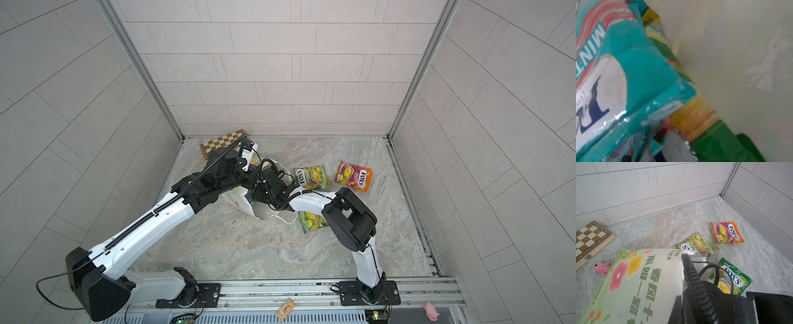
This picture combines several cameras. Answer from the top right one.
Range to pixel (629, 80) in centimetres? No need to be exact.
7

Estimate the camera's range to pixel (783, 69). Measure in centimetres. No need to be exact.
13

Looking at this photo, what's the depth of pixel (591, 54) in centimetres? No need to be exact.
8

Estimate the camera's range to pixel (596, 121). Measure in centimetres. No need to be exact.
7

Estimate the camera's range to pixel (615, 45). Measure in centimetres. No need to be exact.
8

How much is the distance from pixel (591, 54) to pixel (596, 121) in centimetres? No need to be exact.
4

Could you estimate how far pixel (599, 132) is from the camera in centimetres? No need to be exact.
7

